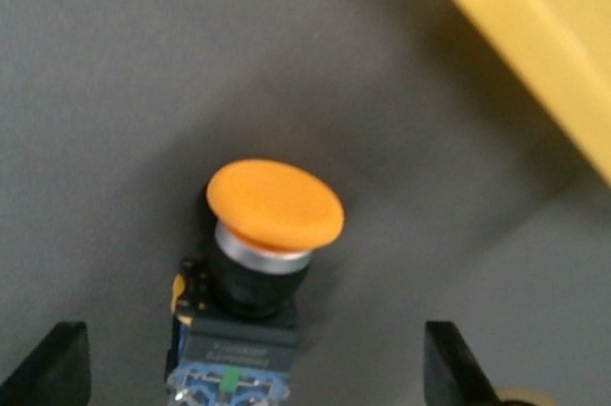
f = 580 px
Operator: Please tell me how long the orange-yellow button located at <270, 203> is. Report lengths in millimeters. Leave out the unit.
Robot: 39
